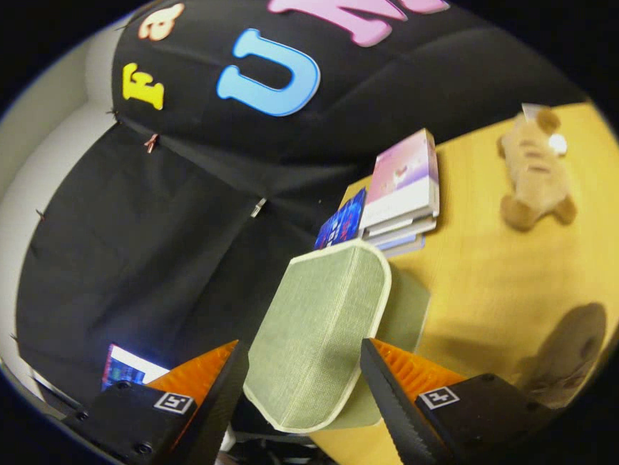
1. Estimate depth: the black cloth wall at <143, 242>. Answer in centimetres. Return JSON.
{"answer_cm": 85}
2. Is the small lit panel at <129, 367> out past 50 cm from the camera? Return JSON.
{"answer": true}
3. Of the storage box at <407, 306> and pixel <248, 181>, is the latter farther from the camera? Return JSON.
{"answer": true}
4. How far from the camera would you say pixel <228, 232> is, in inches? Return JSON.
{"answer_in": 40}
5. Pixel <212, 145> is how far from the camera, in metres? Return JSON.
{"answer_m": 0.93}
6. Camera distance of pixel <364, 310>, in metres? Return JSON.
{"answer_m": 0.23}
